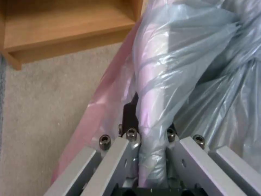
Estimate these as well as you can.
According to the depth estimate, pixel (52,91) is 15 inches from the camera.
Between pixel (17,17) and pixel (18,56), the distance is 3 inches.
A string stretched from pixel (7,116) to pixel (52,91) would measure 5 inches.
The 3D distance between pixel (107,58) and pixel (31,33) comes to 8 inches.
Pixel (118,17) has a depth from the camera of 17 inches.
